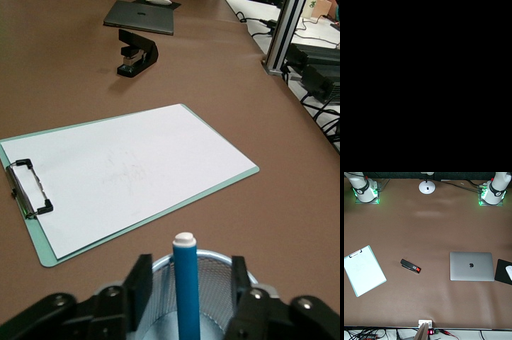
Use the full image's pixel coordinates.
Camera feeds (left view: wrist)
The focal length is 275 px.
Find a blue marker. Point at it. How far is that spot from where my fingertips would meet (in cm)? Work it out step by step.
Where the fingertips would meet: at (193, 271), depth ≈ 16.4 cm
Blue marker: at (187, 290), depth ≈ 15.8 cm
Forward = object depth − fingertip depth = 15.8 − 16.4 = -0.6 cm
Right of the fingertips ≈ -0.3 cm
Down from the fingertips ≈ 0.9 cm
Distance = √(forward² + right² + down²) = √((-0.6)² + (-0.3)² + 0.9²) = 1.1 cm
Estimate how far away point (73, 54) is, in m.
0.626
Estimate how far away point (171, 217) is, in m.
0.331
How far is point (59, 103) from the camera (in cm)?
46.6
